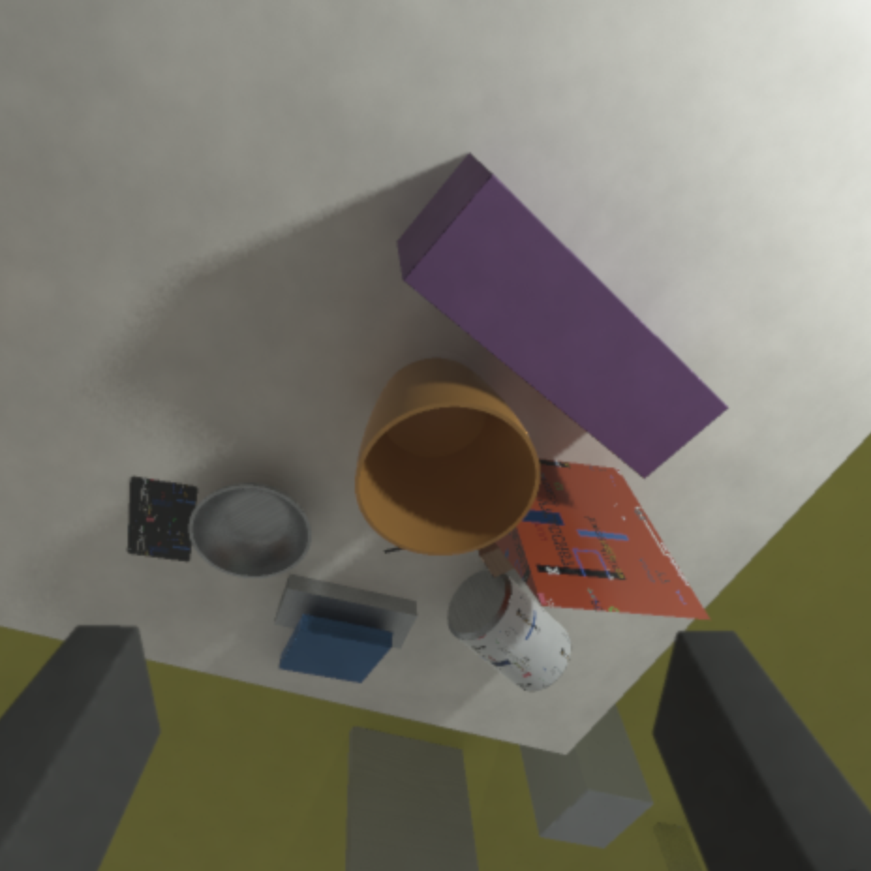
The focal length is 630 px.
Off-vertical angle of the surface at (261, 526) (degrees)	90 deg
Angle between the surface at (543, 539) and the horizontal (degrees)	90 deg
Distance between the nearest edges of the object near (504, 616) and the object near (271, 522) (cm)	15cm
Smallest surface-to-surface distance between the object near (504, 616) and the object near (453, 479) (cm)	12cm
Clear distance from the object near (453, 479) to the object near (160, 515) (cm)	16cm
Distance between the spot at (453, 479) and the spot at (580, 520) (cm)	11cm
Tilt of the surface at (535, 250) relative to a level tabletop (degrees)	0 deg
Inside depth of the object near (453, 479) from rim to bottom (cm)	10cm
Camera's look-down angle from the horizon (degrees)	59 deg
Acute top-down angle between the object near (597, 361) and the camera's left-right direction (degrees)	41 deg
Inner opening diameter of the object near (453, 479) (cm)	12cm
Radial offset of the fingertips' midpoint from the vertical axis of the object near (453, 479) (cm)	16cm
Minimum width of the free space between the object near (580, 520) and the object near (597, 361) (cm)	5cm
